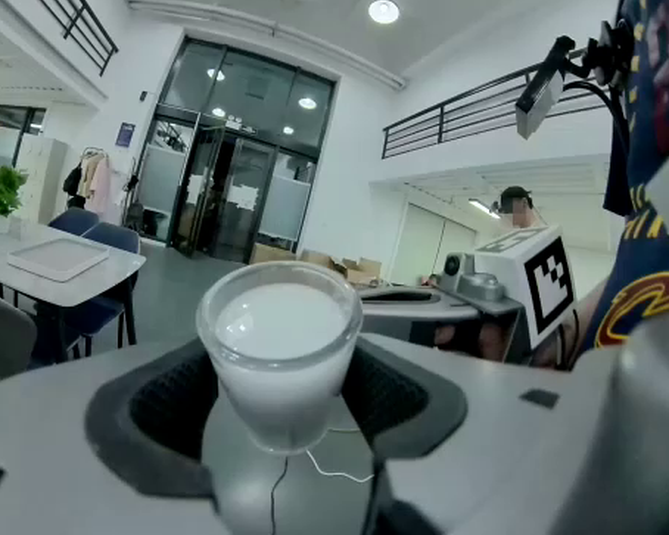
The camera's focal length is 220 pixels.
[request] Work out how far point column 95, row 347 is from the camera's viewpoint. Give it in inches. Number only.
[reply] 37.7
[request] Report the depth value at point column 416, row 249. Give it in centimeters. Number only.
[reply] 586.4
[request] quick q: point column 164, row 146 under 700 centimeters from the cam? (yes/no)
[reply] yes
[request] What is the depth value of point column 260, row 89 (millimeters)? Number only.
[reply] 3495
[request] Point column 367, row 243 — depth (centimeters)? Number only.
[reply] 508.0
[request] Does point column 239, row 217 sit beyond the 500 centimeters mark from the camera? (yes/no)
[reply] no
